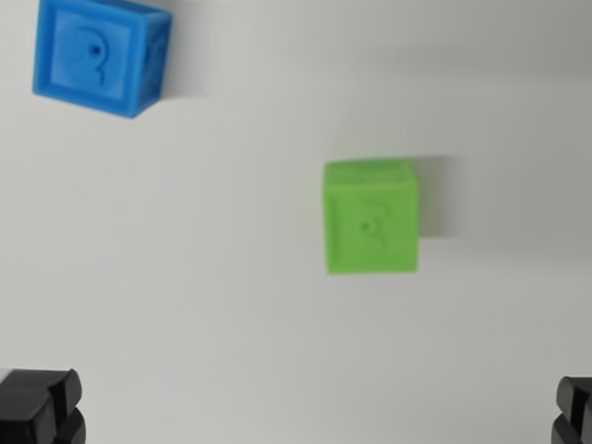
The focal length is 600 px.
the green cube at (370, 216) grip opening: 2.1 inches
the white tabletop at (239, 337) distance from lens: 16.6 inches
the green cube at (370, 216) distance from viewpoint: 13.2 inches
